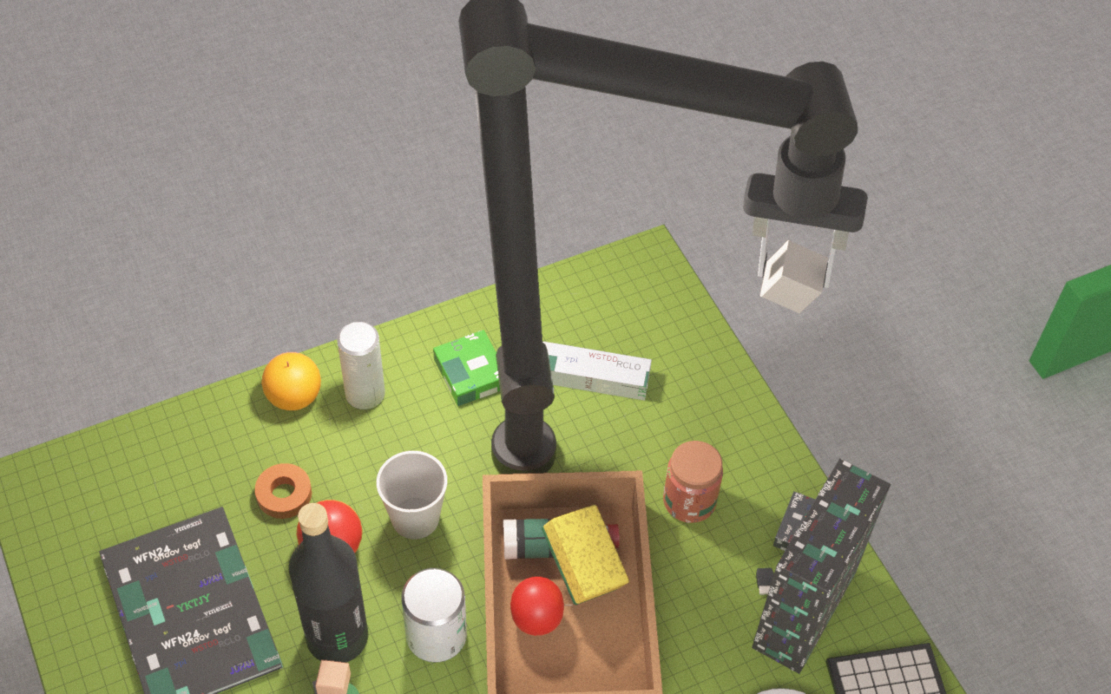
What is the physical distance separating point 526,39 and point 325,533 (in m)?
0.585

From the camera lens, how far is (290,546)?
2.004 metres

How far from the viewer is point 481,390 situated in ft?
6.966

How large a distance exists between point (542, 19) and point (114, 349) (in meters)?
1.208

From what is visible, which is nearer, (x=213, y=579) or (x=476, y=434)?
(x=213, y=579)

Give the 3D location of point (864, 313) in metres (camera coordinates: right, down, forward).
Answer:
(0.599, -0.065, 3.083)

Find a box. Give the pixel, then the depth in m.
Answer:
[792, 519], 2.017 m

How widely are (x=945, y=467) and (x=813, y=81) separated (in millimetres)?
1470

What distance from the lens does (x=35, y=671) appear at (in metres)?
2.620

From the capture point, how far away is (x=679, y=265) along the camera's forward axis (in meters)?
2.275

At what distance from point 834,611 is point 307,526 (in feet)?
2.249

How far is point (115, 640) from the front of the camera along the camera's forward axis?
75.77 inches

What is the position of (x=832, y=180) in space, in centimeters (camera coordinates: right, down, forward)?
(28.7, -17.3, 164.5)

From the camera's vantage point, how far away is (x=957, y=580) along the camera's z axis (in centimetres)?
275.8

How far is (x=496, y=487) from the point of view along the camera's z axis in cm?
199.1

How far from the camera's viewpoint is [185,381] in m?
2.954

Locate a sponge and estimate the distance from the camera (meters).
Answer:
[585,554], 1.916 meters

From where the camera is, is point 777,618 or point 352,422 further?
point 352,422

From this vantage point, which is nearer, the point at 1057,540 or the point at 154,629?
the point at 154,629
